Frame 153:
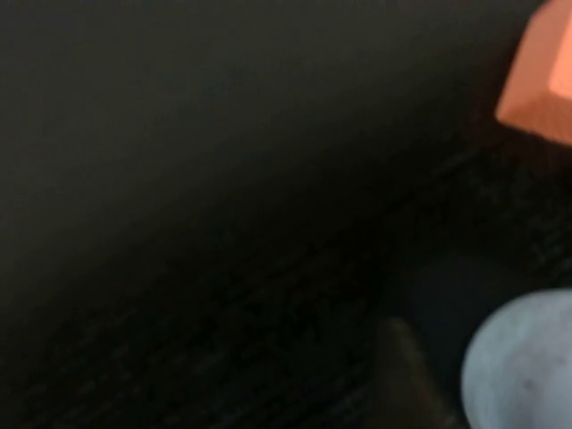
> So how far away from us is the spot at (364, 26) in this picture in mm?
195 millimeters.
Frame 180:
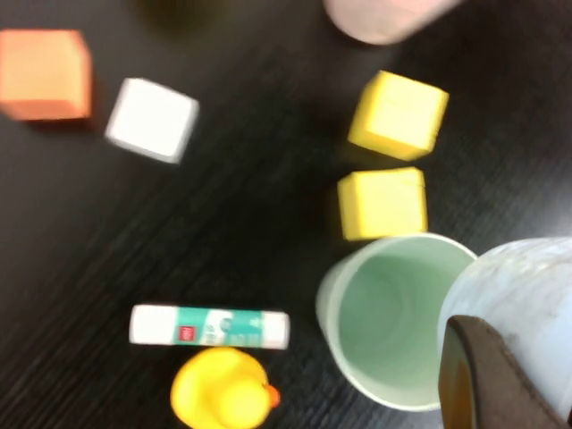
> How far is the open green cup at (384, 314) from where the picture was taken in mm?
318 millimeters.
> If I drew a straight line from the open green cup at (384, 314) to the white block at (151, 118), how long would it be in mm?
172 millimeters.
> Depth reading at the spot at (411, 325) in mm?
314 millimeters.
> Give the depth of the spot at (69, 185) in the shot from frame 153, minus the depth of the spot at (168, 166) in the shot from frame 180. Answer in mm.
-127 millimeters.
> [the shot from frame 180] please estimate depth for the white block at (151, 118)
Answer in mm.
294 millimeters.
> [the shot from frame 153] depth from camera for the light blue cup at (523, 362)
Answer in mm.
175 millimeters.
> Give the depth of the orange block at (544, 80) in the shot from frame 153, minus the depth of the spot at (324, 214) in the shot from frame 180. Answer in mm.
-166 millimeters.
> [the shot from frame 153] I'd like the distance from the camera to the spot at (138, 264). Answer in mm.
187 millimeters.
